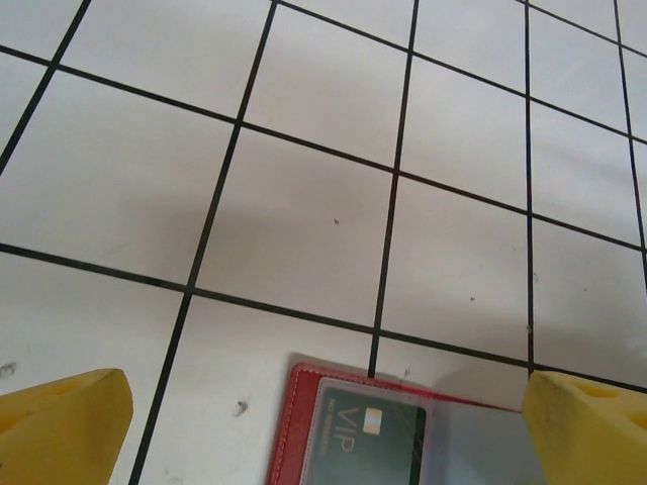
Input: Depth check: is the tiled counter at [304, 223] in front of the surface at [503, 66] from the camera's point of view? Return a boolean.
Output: True
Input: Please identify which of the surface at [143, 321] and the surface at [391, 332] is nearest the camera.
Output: The surface at [143, 321]
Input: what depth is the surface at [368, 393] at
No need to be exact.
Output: 200 mm
